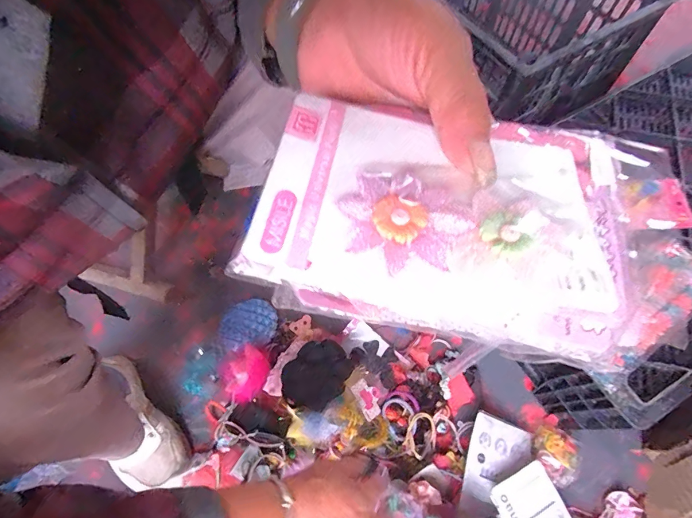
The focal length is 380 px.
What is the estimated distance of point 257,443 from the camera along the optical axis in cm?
52.6

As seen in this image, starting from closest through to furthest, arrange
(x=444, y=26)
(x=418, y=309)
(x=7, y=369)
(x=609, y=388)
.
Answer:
(x=418, y=309)
(x=444, y=26)
(x=7, y=369)
(x=609, y=388)

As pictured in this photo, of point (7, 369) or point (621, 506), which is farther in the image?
point (621, 506)

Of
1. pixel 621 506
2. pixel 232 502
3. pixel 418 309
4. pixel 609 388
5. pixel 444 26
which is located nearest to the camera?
pixel 418 309

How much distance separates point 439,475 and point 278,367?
0.272m

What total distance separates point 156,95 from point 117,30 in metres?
0.037

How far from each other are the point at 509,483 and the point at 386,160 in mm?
539

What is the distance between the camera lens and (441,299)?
13.0 centimetres

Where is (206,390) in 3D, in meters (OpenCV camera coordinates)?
(-0.215, 0.203, 0.592)

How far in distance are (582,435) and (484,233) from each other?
0.600 meters

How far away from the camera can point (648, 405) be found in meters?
0.431

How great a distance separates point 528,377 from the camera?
2.010 feet

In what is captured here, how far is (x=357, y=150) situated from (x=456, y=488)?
1.738 feet

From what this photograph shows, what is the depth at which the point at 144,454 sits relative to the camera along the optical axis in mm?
524

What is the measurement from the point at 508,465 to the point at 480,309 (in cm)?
53.5

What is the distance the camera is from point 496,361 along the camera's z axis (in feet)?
2.126

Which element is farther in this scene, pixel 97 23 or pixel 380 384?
pixel 380 384

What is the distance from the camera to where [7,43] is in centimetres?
13.2

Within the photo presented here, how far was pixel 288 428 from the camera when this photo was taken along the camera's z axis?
0.546 m

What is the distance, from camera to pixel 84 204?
0.205 metres

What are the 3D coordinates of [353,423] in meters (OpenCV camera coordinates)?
(0.010, 0.235, 0.548)

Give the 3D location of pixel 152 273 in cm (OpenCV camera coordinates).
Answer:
(-36.2, 2.7, 72.1)

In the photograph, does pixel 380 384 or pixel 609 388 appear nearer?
pixel 609 388
